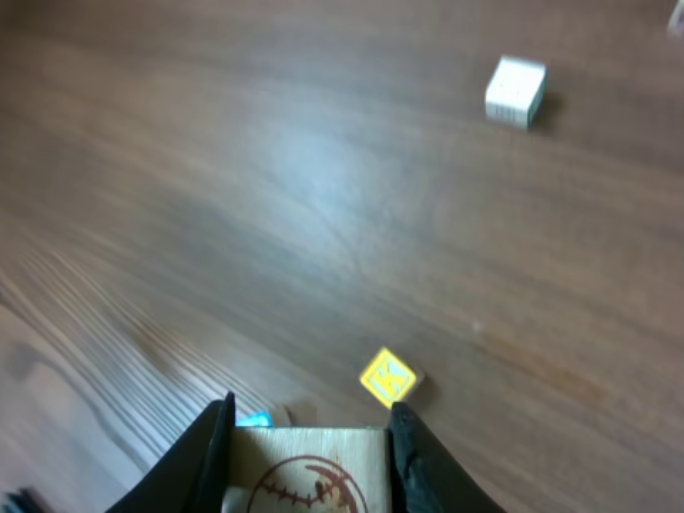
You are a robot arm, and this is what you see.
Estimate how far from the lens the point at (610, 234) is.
approximately 315 millimeters
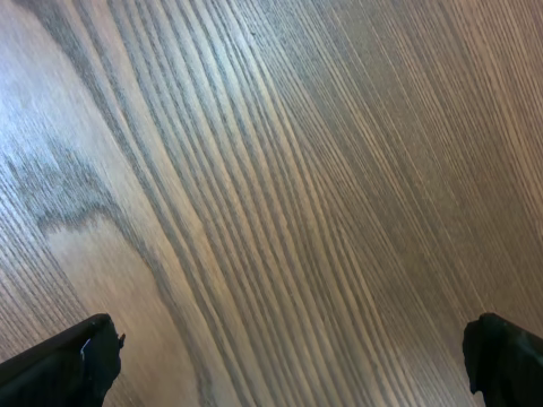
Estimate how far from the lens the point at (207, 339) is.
approximately 218 millimeters
